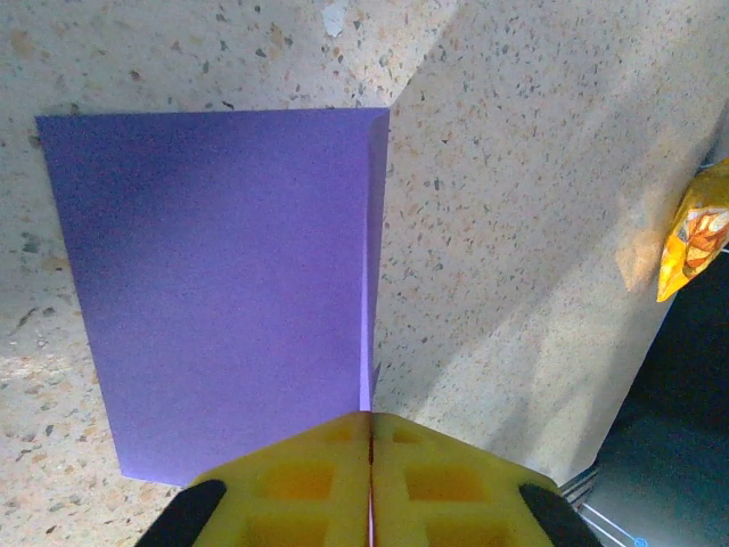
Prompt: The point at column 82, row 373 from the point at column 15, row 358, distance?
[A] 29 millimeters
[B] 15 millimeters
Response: B

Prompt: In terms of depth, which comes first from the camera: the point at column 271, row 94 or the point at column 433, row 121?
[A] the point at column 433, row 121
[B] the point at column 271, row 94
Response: B

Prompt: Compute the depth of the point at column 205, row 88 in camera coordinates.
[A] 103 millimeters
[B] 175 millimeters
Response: A

